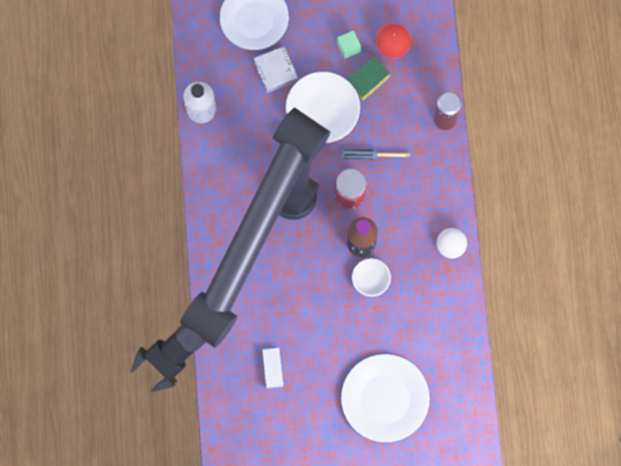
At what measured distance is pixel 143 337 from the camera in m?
4.47

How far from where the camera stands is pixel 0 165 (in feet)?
15.00

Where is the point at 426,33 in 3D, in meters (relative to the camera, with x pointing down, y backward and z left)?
(-0.461, -3.911, -0.268)

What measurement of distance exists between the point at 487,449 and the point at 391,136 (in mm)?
739

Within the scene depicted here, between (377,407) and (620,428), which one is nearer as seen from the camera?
(377,407)

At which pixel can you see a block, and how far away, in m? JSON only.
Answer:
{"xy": [273, 368], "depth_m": 3.714}

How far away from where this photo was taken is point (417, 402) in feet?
12.18

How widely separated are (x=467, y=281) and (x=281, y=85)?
0.61 metres

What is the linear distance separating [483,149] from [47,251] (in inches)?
47.44

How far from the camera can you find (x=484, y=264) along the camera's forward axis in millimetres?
4511

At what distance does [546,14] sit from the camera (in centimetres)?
466.7

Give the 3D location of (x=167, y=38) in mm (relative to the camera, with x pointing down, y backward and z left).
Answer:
(-534, -4651, 393)

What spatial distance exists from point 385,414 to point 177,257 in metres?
1.01

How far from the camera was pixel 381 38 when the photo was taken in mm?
3841

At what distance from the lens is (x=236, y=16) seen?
391.6cm

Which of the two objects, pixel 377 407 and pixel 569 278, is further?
pixel 569 278

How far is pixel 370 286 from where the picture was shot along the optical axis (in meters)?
3.77

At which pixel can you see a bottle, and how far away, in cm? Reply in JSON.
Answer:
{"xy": [362, 237], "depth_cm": 366.1}
